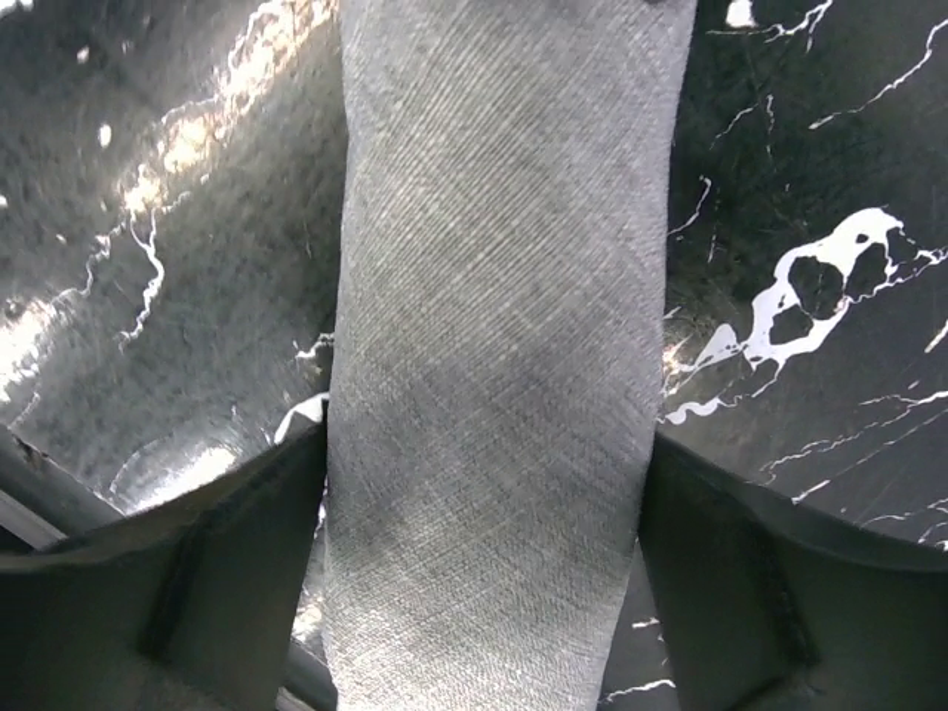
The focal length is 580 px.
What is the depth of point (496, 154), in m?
0.099
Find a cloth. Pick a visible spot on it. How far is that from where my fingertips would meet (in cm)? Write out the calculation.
Where the fingertips would meet: pixel (473, 437), depth ≈ 14.9 cm
Cloth: pixel (498, 363), depth ≈ 10.7 cm
Ahead = object depth − fingertip depth = 10.7 − 14.9 = -4.2 cm
Right of the fingertips ≈ 0.5 cm
Down from the fingertips ≈ -1.9 cm
Distance = √(ahead² + right² + down²) = √((-4.2)² + 0.5² + (-1.9)²) = 4.6 cm
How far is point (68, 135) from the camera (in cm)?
12.2
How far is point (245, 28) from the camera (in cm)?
11.4
